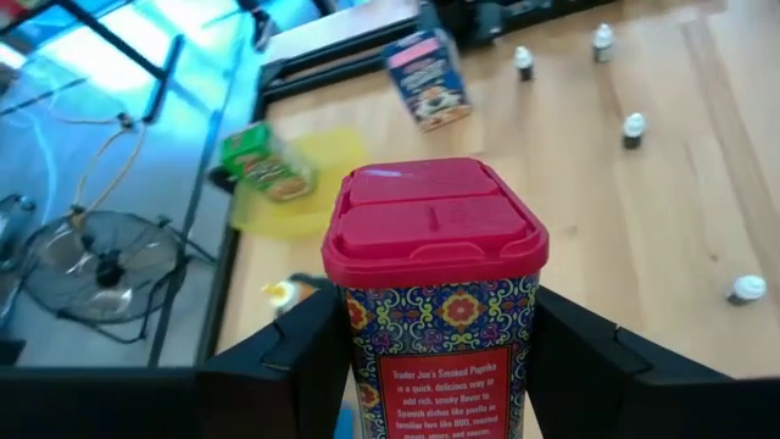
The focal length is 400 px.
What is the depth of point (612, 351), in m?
0.064
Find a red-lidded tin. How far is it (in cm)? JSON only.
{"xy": [434, 245], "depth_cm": 7.8}
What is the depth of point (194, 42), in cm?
287.9
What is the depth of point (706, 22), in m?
0.446
